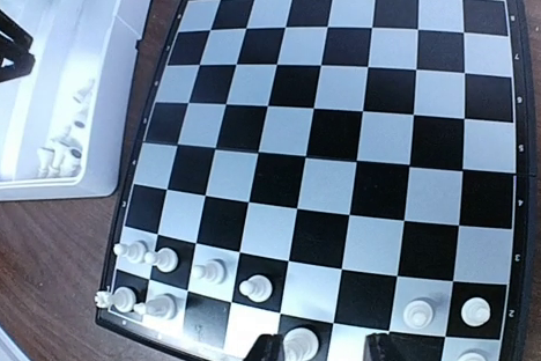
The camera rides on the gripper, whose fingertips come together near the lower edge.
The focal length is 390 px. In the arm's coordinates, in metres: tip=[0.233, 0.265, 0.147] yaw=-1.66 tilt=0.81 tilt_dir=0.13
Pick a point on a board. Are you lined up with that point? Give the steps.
Board: pixel (335, 142)
Going straight down, the gripper lands at: (372, 317)
Offset right in the image ≈ -0.016 m
Offset up in the image ≈ 0.104 m
Image right, in the arm's axes = (cos(yaw), sin(yaw)) = (cos(-1.66), sin(-1.66)) = (-0.089, -0.996)
Image up, in the arm's axes = (-sin(yaw), cos(yaw)) = (0.996, -0.089)
Move = offset right × image right + offset up × image up = -0.016 × (-0.089, -0.996) + 0.104 × (0.996, -0.089) = (0.105, 0.007) m
Target = tip + move = (0.233, 0.265) + (0.105, 0.007) = (0.338, 0.272) m
Length of the move = √(0.105² + 0.007²) = 0.105 m
Lined up (within 0.02 m)? 0.105 ≥ 0.02, so no
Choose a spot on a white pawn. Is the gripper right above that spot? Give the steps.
White pawn: pixel (165, 260)
Going straight down, the gripper lands at: (372, 317)
Offset right in the image ≈ -0.126 m
Offset up in the image ≈ 0.033 m
Image right, in the arm's axes = (cos(yaw), sin(yaw)) = (cos(-1.66), sin(-1.66)) = (-0.089, -0.996)
Image up, in the arm's axes = (-sin(yaw), cos(yaw)) = (0.996, -0.089)
Move = offset right × image right + offset up × image up = -0.126 × (-0.089, -0.996) + 0.033 × (0.996, -0.089) = (0.044, 0.123) m
Target = tip + move = (0.233, 0.265) + (0.044, 0.123) = (0.277, 0.388) m
Length of the move = √(0.044² + 0.123²) = 0.131 m
Lined up (within 0.02 m)? 0.131 ≥ 0.02, so no
